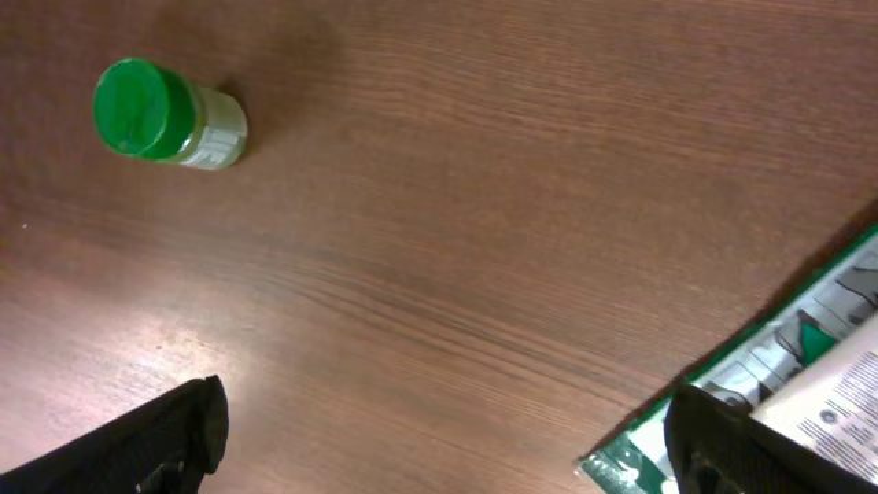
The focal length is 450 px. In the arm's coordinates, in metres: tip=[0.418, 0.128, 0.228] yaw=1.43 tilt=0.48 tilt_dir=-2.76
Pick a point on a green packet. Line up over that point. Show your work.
Green packet: pixel (755, 364)
Going straight down, the gripper lands at: (517, 288)
Error right in the image ≈ 0.149 m
Error up in the image ≈ -0.041 m
Image right, in the arm's axes = (cos(yaw), sin(yaw)) = (cos(1.43), sin(1.43)) = (0.140, 0.990)
Image up, in the arm's axes = (-sin(yaw), cos(yaw)) = (-0.990, 0.140)
Move = error right × image right + error up × image up = 0.149 × (0.140, 0.990) + (-0.041) × (-0.990, 0.140) = (0.061, 0.142) m
Goal = tip + move = (0.418, 0.128) + (0.061, 0.142) = (0.479, 0.270) m
Length of the move = √(0.061² + 0.142²) = 0.155 m
Already lined up (within 0.02 m)? 0.155 ≥ 0.02, so no
